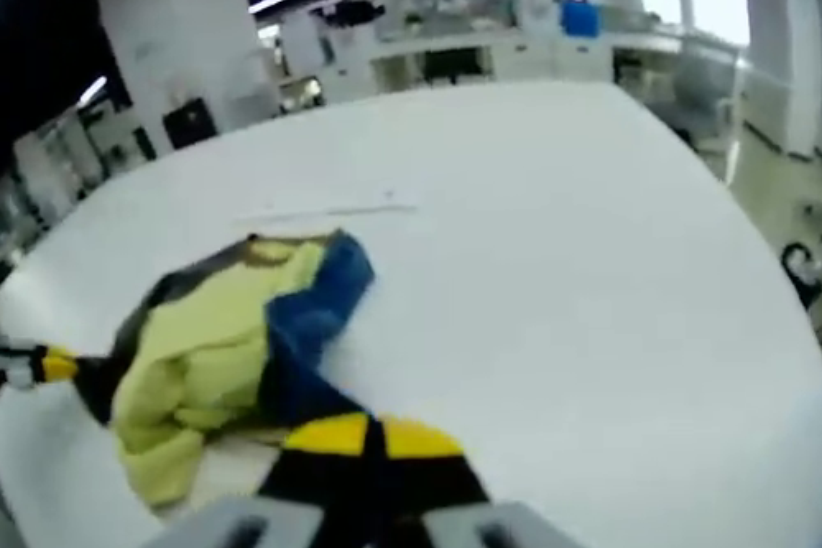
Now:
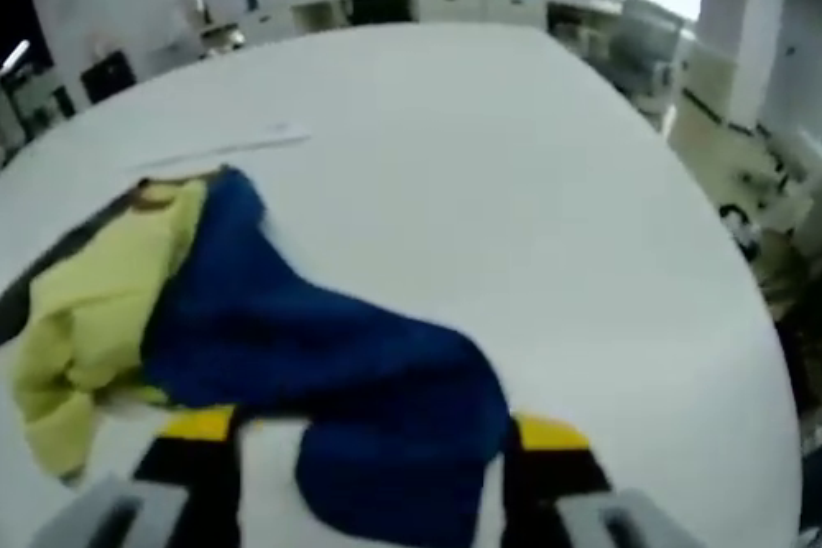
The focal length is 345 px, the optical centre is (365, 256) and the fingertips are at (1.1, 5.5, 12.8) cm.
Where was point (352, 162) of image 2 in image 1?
[457, 231]
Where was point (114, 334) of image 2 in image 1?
[234, 378]
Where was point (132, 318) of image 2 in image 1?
[252, 364]
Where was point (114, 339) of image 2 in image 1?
[233, 383]
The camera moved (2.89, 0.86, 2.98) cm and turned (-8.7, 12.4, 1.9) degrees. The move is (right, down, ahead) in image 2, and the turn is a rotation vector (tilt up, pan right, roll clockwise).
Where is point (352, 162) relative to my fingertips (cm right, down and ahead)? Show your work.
Same point in image 1: (457, 231)
Lens distortion: too large to triangulate
Estimated depth ≈ 32.1 cm
Right of the camera ≈ -1.2 cm
Down from the camera ≈ -9.0 cm
Offset = (right, down, depth) - fingertips = (-1.2, -9.0, 32.1) - (1.1, 5.5, 12.8) = (-2.3, -14.5, 19.3) cm
Between the fingers? no
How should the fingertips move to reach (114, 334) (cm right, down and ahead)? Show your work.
Same point in image 1: (234, 378)
Lens distortion: too large to triangulate
Estimated depth ≈ 16.5 cm
Right of the camera ≈ -15.2 cm
Down from the camera ≈ 4.7 cm
Offset = (right, down, depth) - fingertips = (-15.2, 4.7, 16.5) - (1.1, 5.5, 12.8) = (-16.3, -0.8, 3.7) cm
Between the fingers? no
